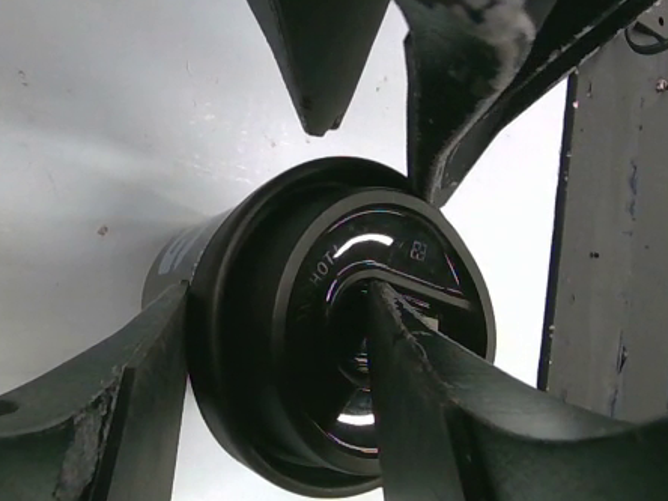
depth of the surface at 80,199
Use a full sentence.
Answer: Looking through the camera, the surface at 80,199 is about 20.3cm away.
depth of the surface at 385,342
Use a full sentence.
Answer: Looking through the camera, the surface at 385,342 is about 12.0cm away.
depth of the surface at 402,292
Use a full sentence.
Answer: Looking through the camera, the surface at 402,292 is about 14.6cm away.
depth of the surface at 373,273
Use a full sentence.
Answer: Looking through the camera, the surface at 373,273 is about 14.1cm away.
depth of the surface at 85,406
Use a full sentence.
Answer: Looking through the camera, the surface at 85,406 is about 7.4cm away.
